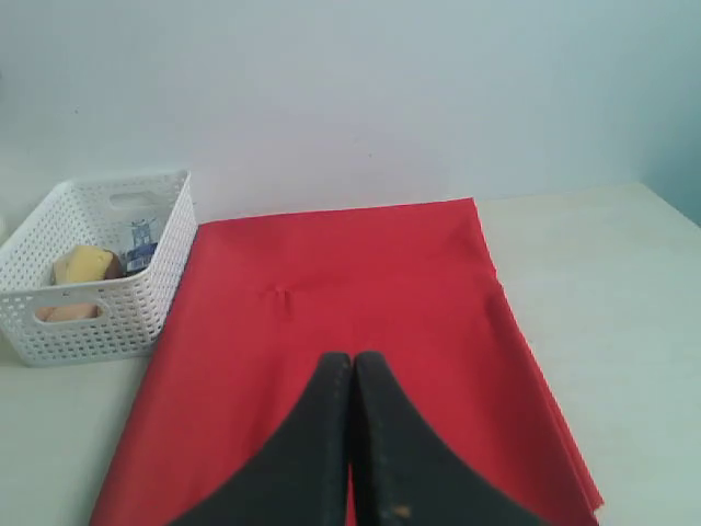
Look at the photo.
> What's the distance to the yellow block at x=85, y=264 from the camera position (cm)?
~51.0 centimetres
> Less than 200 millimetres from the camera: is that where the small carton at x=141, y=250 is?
no
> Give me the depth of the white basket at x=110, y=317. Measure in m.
~0.447 metres
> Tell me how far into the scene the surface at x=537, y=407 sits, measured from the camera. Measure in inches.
~14.7 inches
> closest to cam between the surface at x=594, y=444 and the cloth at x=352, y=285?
the surface at x=594, y=444
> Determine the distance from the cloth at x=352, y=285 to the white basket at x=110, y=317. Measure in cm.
~21.2 centimetres
